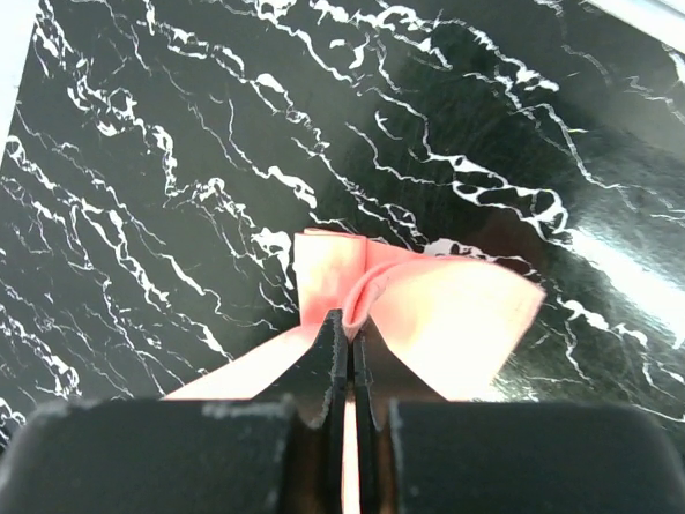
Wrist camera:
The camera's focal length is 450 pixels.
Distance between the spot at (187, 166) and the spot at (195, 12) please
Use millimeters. 129 mm
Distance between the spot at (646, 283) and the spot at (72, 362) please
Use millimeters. 587 mm
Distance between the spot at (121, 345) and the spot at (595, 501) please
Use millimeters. 540 mm
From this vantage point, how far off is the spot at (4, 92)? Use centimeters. 49.4 cm
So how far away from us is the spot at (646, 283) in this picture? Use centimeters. 27.3 cm
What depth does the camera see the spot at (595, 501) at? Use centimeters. 2.9 cm
